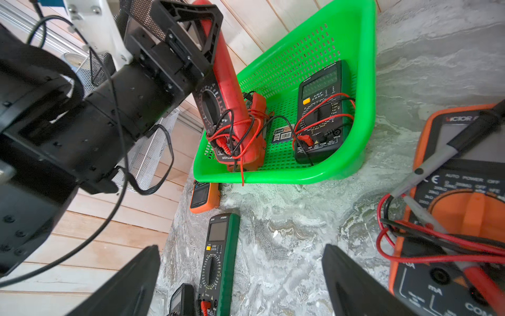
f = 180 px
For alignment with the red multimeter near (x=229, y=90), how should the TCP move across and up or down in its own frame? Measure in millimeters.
19 millimeters left; 56 millimeters up
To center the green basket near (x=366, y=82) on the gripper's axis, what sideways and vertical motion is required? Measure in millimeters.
124 millimeters right; 71 millimeters up
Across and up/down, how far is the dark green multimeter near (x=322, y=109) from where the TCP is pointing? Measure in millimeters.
124 millimeters right; 26 millimeters up
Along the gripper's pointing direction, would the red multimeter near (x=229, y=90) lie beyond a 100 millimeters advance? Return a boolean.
true
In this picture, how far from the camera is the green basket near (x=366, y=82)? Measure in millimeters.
roughly 178 millimeters
